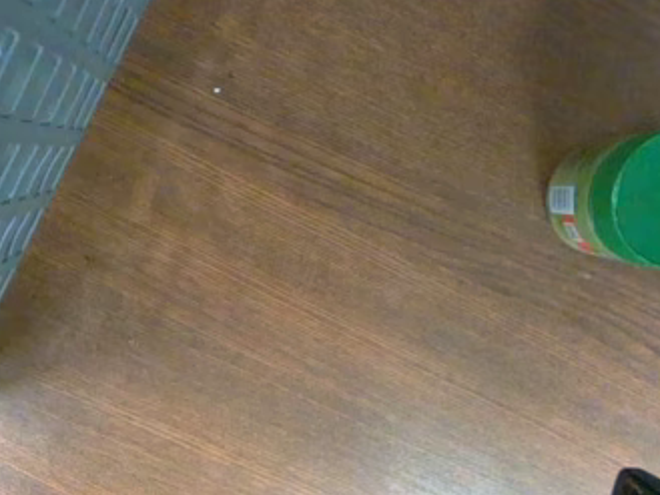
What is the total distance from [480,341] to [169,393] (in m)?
0.194

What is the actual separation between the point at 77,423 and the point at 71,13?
0.841 feet

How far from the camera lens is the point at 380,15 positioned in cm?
38.7

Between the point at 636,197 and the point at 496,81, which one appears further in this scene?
the point at 496,81

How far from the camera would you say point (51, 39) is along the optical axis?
23.9 cm

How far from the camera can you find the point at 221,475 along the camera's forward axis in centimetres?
40.1

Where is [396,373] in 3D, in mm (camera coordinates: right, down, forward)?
(40, 78, 401)

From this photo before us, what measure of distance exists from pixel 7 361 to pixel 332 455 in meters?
0.211

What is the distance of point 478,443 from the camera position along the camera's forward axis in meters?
0.406

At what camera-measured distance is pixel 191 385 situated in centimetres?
39.6

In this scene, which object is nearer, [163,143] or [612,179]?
[612,179]

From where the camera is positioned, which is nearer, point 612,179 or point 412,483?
point 612,179

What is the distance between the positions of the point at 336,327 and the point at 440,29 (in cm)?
18.6

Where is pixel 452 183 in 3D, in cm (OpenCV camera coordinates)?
(7.2, -3.8, 39.5)

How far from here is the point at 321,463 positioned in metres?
0.403

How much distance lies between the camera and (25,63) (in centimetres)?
22.6

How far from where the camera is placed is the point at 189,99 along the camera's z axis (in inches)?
15.15

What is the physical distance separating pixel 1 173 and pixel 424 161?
233 millimetres

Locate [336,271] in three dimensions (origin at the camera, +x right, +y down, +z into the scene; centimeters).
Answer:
(0.3, 1.5, 39.5)

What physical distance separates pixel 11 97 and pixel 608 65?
1.070 ft

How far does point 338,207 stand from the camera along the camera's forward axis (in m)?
0.392
